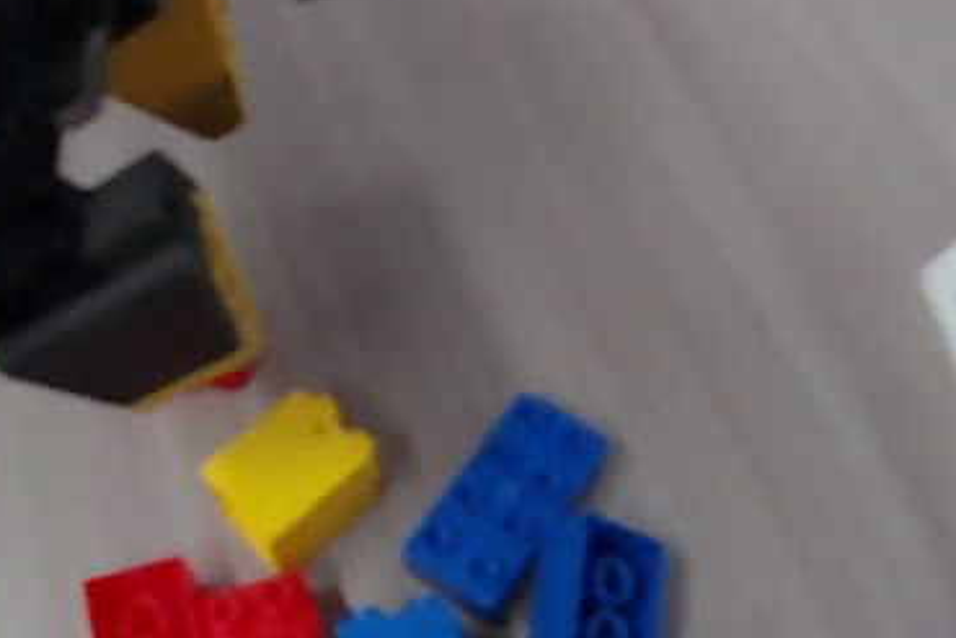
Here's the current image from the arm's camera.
(1) How wide does the yellow brick at column 295, row 473 measure in mm? Reply in plain English.
Solution: 43 mm or so.
